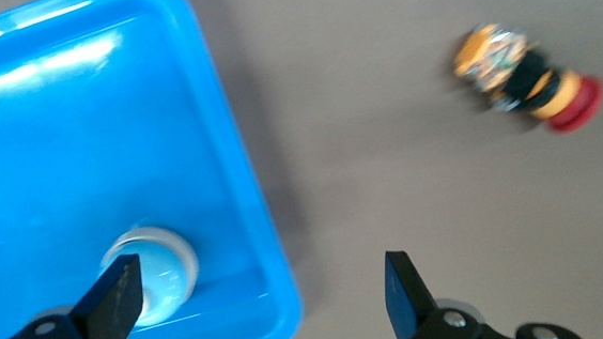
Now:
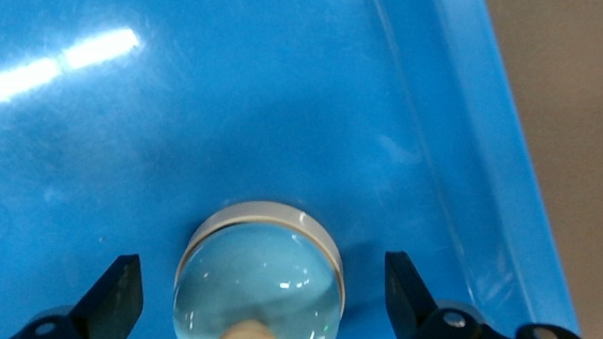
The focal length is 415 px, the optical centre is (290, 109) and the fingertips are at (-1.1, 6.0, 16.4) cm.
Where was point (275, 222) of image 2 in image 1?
[156, 240]
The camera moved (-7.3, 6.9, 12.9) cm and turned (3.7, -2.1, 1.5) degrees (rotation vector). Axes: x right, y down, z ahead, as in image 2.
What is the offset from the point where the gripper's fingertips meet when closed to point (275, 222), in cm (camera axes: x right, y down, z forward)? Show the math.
Same point in image 1: (156, 240)
Lens distortion: small
Corrected for the turn = (156, 240) rotated by (-3.7, 2.1, -1.5) degrees = (174, 272)
Shift in x = 174 - 275 = -101 px
Pixels from centre = 174 - 290 = -116 px
Depth = (focal length * move right - pixels from centre * move ahead) / shift = (415 * (-7.3) - (-116) * 12.9) / (-101) = (-3029.5 - (-1496.4)) / (-101) = -1533.1 / (-101) = 15.2 cm
Right of the camera = (x - centre x) * depth / focal length = (275 - 290) * 15.2 / 415 = -0.5 cm
Down from the camera = (y - centre y) * depth / focal length = (222 - 109) * 15.2 / 415 = 4.1 cm
From the fingertips = (right, down, depth) - fingertips = (-0.5, 4.1, 15.2) - (-1.1, 6.0, 16.4) = (0.6, -1.9, -1.2) cm
Would closing now pinch that exact spot? no
